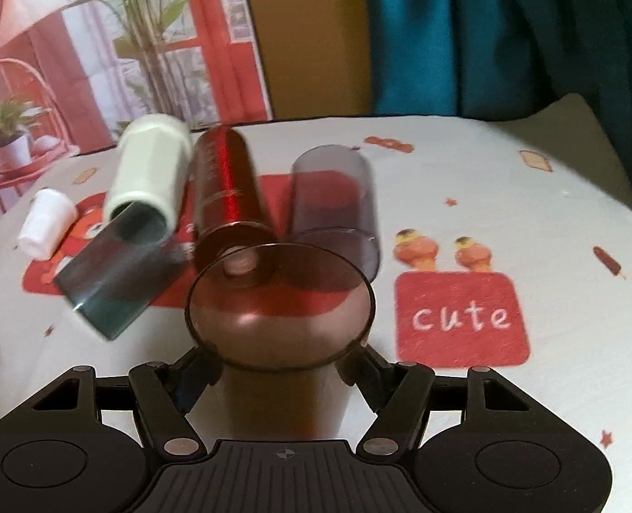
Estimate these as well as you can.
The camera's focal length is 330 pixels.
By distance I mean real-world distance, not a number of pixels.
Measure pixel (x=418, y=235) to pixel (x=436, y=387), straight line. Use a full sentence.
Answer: The estimated distance from pixel (x=436, y=387) to pixel (x=418, y=235) is 19.7cm.
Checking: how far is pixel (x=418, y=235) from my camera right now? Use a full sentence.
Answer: Pixel (x=418, y=235) sits 26.8cm from the camera.
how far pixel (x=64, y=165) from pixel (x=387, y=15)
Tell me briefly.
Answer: Straight-line distance, pixel (x=64, y=165) to pixel (x=387, y=15): 61.4cm.
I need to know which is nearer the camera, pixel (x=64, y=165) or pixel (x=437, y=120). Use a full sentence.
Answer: For pixel (x=64, y=165) versus pixel (x=437, y=120), closer to the camera is pixel (x=437, y=120).
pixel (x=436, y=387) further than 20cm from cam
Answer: no
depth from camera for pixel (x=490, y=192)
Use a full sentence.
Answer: The z-distance from the camera to pixel (x=490, y=192) is 30.0cm.
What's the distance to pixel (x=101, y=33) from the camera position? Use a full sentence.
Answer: The range from the camera to pixel (x=101, y=33) is 48.3cm.
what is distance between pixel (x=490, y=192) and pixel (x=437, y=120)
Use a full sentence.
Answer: A string stretched from pixel (x=490, y=192) to pixel (x=437, y=120) would measure 17.3cm.
